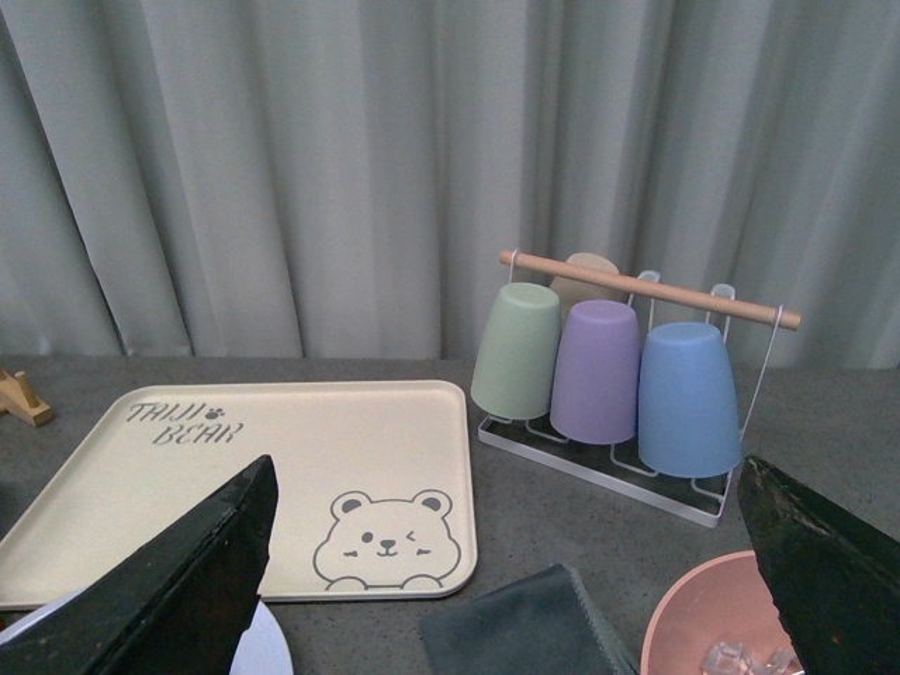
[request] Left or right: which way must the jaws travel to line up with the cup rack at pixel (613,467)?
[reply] right
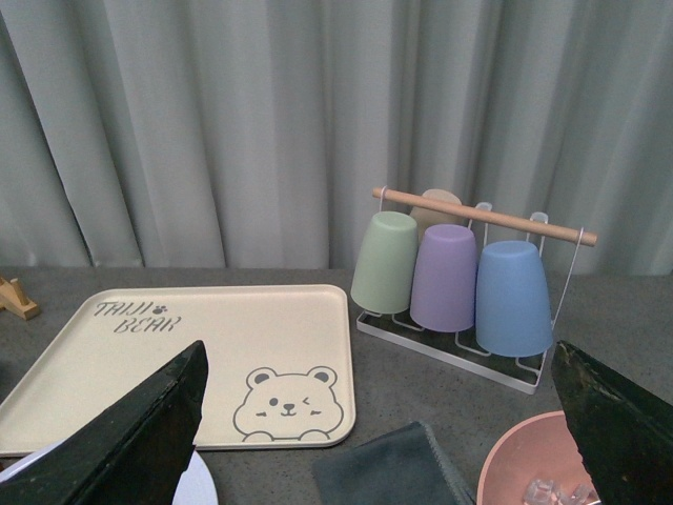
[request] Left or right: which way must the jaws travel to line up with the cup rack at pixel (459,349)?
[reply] right
